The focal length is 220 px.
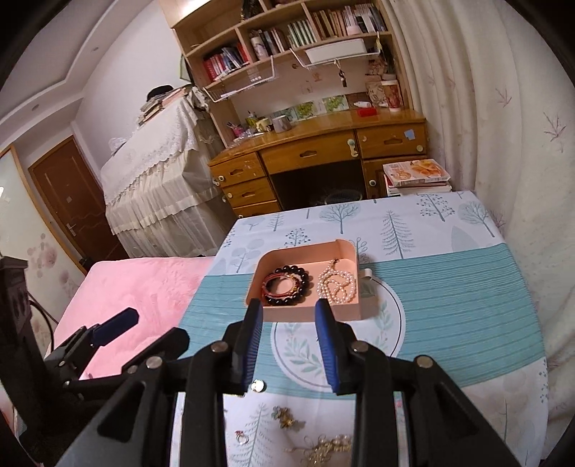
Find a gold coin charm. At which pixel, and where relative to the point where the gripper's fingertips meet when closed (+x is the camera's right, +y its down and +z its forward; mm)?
(258, 386), offset (-44, 162, 137)

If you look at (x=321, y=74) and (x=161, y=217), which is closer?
(x=321, y=74)

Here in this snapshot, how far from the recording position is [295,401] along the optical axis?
0.238 metres

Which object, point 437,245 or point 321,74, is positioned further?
point 321,74

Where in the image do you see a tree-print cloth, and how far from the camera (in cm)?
(467, 305), 23.6 cm

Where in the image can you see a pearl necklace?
(337, 285)

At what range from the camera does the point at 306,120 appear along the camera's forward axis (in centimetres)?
124.0

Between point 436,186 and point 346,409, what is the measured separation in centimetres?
78.8

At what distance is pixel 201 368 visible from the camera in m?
0.065

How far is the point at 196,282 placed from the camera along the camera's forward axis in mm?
701

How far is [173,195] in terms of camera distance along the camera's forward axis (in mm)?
1276

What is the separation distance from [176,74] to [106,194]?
4.640ft

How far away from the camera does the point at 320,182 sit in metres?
1.419

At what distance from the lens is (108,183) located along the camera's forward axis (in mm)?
1600

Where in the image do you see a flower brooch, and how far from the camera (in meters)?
[285, 418], 0.216 meters

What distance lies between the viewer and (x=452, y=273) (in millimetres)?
284

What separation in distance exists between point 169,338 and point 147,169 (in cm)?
164.7

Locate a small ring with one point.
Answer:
[242,438]

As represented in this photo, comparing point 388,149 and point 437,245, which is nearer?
point 437,245

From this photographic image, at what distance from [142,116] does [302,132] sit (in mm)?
1322

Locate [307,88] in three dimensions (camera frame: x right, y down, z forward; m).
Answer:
(0.128, -1.058, 1.185)

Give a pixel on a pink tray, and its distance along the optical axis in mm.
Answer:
[306, 316], 315 mm

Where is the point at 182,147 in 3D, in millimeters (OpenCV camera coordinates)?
(-663, -622, 1156)
